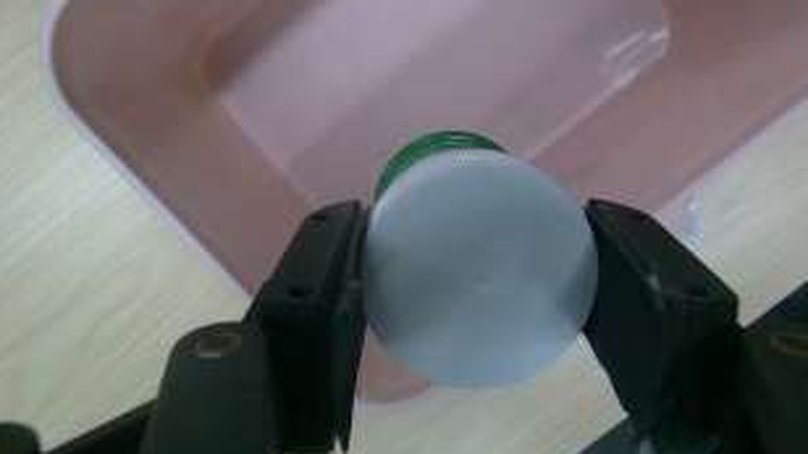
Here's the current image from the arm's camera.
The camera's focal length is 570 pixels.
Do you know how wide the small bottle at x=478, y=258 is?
0.039 m.
